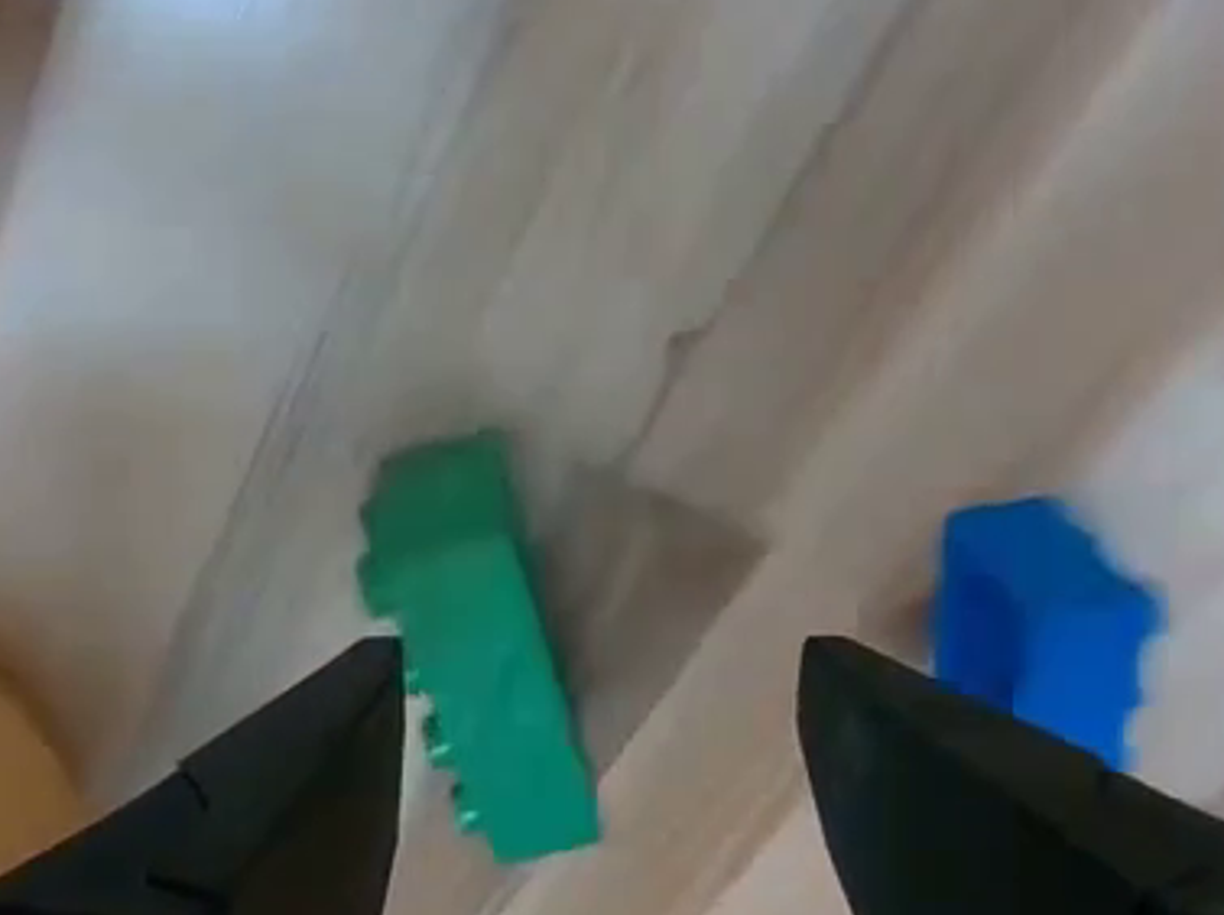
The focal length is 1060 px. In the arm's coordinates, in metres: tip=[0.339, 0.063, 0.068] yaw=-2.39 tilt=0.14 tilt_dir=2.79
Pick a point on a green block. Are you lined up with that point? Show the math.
Green block: at (475, 689)
Going straight down, the gripper lands at: (543, 447)
Gap right in the picture ≈ -0.013 m
Gap up in the picture ≈ -0.026 m
Picture right, in the arm's axes = (cos(yaw), sin(yaw)) = (cos(-2.39), sin(-2.39)) = (-0.731, -0.683)
Picture up, in the arm's axes = (-sin(yaw), cos(yaw)) = (0.683, -0.731)
Move = gap right * picture right + gap up * picture up = -0.013 * (-0.731, -0.683) + (-0.026) * (0.683, -0.731) = (-0.008, 0.028) m
Target = tip + move = (0.339, 0.063) + (-0.008, 0.028) = (0.331, 0.091) m
Distance to move = sqrt((-0.008)^2 + 0.028^2) = 0.029 m
Lined up (within 0.02 m)? 0.029 >= 0.02, so no
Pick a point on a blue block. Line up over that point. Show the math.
Blue block: at (1040, 621)
Going straight down, the gripper lands at: (543, 447)
Gap right in the picture ≈ 0.071 m
Gap up in the picture ≈ -0.019 m
Picture right, in the arm's axes = (cos(yaw), sin(yaw)) = (cos(-2.39), sin(-2.39)) = (-0.731, -0.683)
Picture up, in the arm's axes = (-sin(yaw), cos(yaw)) = (0.683, -0.731)
Move = gap right * picture right + gap up * picture up = 0.071 * (-0.731, -0.683) + (-0.019) * (0.683, -0.731) = (-0.065, -0.035) m
Target = tip + move = (0.339, 0.063) + (-0.065, -0.035) = (0.274, 0.028) m
Distance to move = sqrt((-0.065)^2 + (-0.035)^2) = 0.074 m
Lined up already (within 0.02 m)? 0.074 >= 0.02, so no
